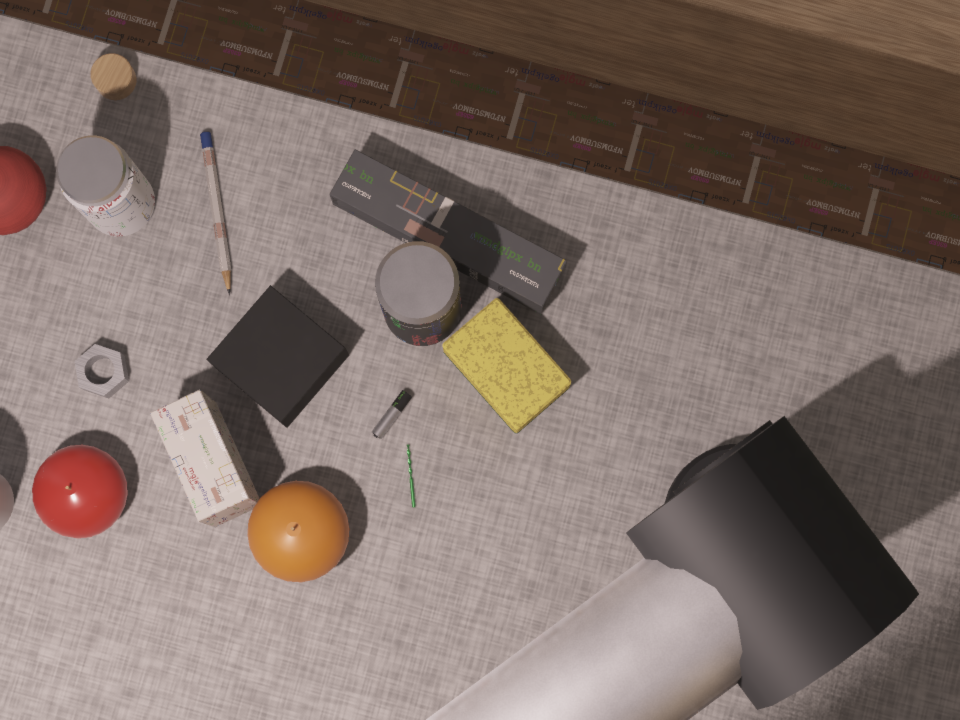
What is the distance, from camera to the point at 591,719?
0.794 meters

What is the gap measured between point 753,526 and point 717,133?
167.8 cm

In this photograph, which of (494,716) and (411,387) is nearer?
(494,716)

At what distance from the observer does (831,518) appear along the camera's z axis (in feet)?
2.613

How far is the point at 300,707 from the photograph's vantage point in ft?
4.846

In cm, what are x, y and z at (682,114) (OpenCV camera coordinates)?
(27.2, -32.9, 241.5)

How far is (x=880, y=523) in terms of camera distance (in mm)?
1497

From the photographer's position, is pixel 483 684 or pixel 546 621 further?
pixel 546 621

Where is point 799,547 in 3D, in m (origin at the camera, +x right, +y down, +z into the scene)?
(0.139, 0.082, 0.786)

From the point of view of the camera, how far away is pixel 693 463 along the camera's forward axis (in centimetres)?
147.1

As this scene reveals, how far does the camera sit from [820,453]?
1.506 meters

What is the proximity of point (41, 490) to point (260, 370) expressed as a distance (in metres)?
0.199

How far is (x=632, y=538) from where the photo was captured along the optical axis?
828 mm

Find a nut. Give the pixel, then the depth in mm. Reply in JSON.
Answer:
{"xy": [90, 360], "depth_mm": 1504}

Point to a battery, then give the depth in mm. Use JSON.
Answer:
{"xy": [391, 414], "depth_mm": 1501}

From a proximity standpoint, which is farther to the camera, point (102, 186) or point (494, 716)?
point (102, 186)

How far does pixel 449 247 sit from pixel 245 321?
7.03 inches

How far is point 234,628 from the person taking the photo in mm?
1486

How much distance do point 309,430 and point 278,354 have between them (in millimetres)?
77
